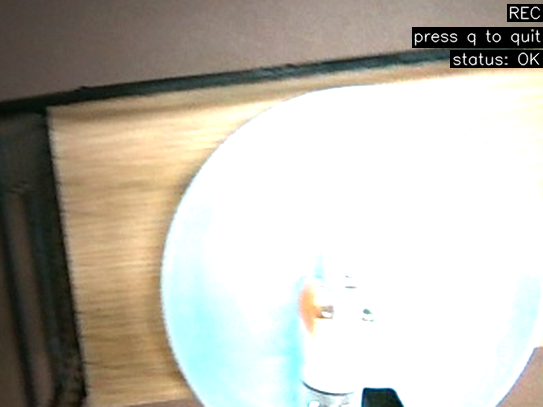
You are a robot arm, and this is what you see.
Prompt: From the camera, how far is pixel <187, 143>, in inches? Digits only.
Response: 13

